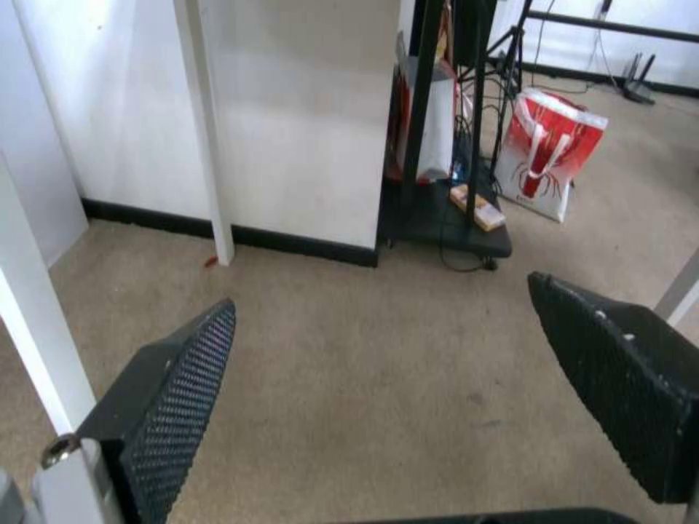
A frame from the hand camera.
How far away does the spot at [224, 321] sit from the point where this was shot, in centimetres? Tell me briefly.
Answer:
Maybe 10.8 centimeters.
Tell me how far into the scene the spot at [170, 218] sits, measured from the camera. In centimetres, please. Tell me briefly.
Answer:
104.8 centimeters from the camera.
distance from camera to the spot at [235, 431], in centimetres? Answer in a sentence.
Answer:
The spot at [235, 431] sits about 70.8 centimeters away.
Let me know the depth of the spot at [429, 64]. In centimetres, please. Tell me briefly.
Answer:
Close to 88.9 centimeters.
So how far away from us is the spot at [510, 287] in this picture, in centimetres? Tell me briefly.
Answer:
Depth: 106.9 centimeters.
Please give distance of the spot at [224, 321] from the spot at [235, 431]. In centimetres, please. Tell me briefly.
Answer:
Estimated: 67.1 centimeters.
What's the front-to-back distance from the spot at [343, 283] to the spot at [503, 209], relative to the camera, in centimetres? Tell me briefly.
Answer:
Estimated 34.7 centimeters.
